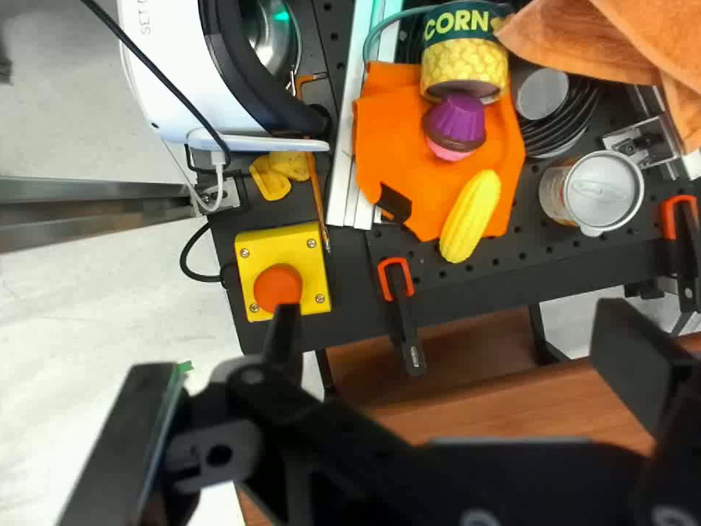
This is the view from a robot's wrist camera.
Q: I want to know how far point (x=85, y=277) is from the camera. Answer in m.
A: 1.3 metres.
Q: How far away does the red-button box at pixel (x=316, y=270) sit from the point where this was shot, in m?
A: 0.5 metres.
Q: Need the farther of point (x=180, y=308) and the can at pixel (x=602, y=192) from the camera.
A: Point (x=180, y=308).
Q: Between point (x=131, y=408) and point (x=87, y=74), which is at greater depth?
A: Point (x=87, y=74).
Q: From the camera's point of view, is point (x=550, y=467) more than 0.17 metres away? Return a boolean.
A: False
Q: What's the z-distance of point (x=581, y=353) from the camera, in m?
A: 1.3 metres.
